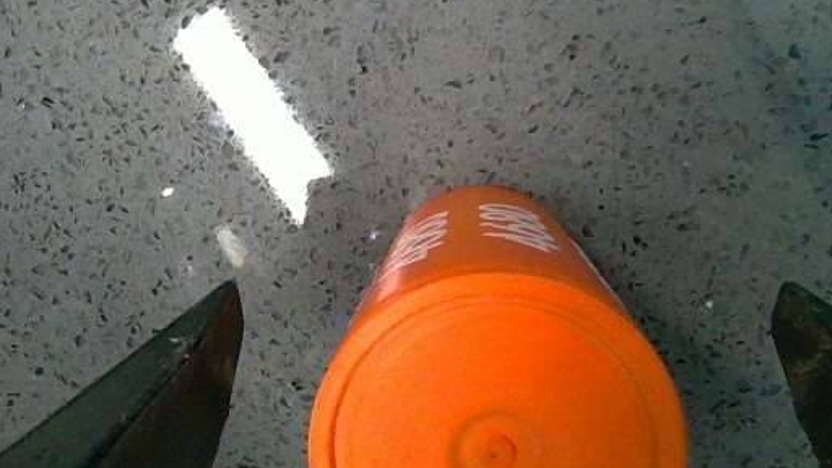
The Euclidean distance from the gripper fingertips to the cylinder at (498, 405) is 0.027 metres.
